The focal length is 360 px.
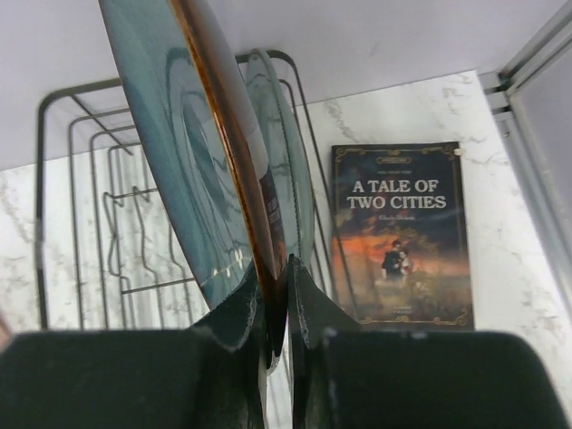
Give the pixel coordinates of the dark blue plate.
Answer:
(189, 151)

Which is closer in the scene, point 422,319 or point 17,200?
point 422,319

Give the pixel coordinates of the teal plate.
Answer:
[289,151]

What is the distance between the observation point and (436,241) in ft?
1.278

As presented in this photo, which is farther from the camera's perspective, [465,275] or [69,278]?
[69,278]

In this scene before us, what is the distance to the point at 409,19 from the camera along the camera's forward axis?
34.1 centimetres

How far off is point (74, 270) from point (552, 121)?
0.612 m

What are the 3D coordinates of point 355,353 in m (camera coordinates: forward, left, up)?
(0.033, -0.007, -0.013)

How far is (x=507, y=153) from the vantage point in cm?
43.9

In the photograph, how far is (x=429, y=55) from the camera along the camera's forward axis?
0.410 metres

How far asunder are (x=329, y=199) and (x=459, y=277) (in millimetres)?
164

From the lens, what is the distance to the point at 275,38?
1.066ft

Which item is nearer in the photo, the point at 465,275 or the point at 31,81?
the point at 31,81

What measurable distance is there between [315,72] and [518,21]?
22.7 cm

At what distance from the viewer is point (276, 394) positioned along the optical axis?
1.247 feet

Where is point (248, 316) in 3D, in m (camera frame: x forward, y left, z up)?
(0.085, 0.009, -0.024)

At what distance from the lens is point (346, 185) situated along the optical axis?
1.341ft

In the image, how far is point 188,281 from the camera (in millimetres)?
407
